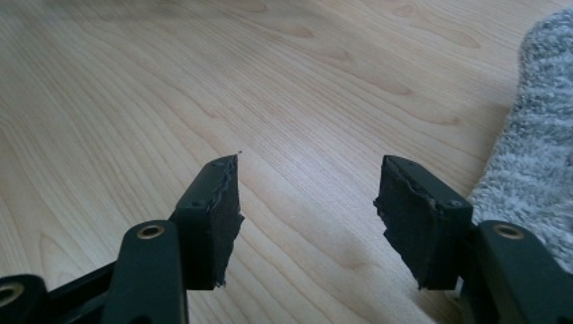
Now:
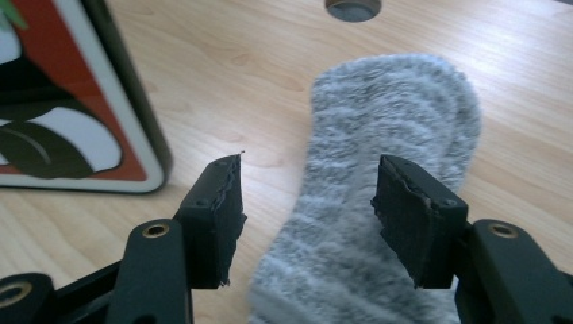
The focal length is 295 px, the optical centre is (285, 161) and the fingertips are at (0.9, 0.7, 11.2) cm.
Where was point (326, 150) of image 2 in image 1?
[548, 104]
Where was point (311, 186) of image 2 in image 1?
[518, 145]
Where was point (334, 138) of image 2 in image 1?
[564, 90]
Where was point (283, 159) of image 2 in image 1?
[458, 118]
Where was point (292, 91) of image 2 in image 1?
[466, 47]
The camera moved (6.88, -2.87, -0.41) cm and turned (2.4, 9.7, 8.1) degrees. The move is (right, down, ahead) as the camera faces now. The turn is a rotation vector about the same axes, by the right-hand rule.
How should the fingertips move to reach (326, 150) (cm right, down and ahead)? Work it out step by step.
In image 1: (548, 104)
Lens distortion: small
With the camera's turn undone = (548, 104) rotated by (-2.4, -9.7, -8.1) degrees = (460, 94)
Disparity in x = 460 − 326 = 134 px
Pixels from centre = 460 − 285 = 175 px
Depth = (focal length × move right − pixels from centre × move ahead) / disparity = (295 × 6.88 − 175 × (-0.41)) / 134 = (2029.6 − (-71.75)) / 134 = 2101.35 / 134 = 15.7 cm
Right of the camera = (x − centre x) × depth / focal length = (326 − 285) × 15.7 / 295 = 2.2 cm
Down from the camera = (y − centre y) × depth / focal length = (150 − 161) × 15.7 / 295 = -0.6 cm
From the fingertips = (right, down, depth) − fingertips = (2.2, -0.6, 15.7) − (0.9, 0.7, 11.2) = (1.3, -1.3, 4.5) cm
Would the fingertips close on that exact spot? no
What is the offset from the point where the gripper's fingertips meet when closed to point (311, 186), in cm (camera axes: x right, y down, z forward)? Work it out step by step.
In image 1: (518, 145)
Lens distortion: small
With the camera's turn undone = (518, 145) rotated by (-2.4, -9.7, -8.1) degrees = (442, 133)
Disparity in x = 442 − 311 = 131 px
Pixels from centre = 442 − 285 = 157 px
Depth = (focal length × move right − pixels from centre × move ahead) / disparity = (295 × 6.88 − 157 × (-0.41)) / 131 = (2029.6 − (-64.37)) / 131 = 2093.97 / 131 = 16.0 cm
Right of the camera = (x − centre x) × depth / focal length = (311 − 285) × 16.0 / 295 = 1.4 cm
Down from the camera = (y − centre y) × depth / focal length = (186 − 161) × 16.0 / 295 = 1.4 cm
From the fingertips = (right, down, depth) − fingertips = (1.4, 1.4, 16.0) − (0.9, 0.7, 11.2) = (0.5, 0.7, 4.8) cm
Would the fingertips close on that exact spot? no
